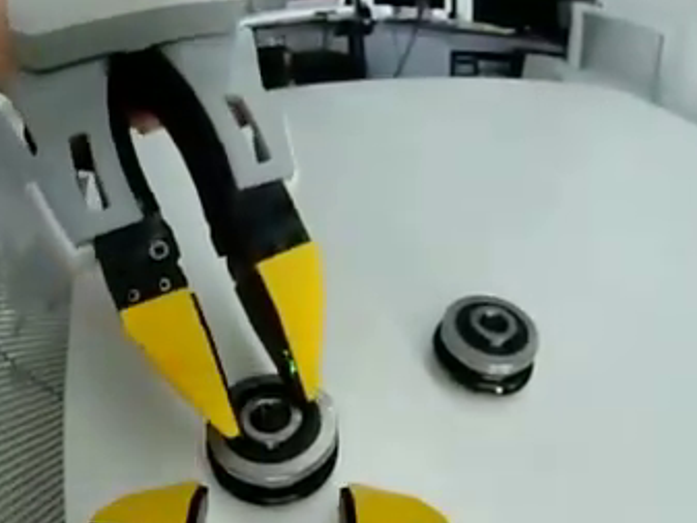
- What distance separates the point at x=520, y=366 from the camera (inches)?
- 6.0 in.
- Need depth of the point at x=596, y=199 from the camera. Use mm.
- 331 mm.
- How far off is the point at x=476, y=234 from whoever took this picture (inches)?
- 10.5 in.
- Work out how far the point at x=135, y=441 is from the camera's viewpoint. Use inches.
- 5.3 in.
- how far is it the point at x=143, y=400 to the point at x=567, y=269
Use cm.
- 23.4 cm.
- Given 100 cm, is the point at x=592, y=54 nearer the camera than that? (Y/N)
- N.
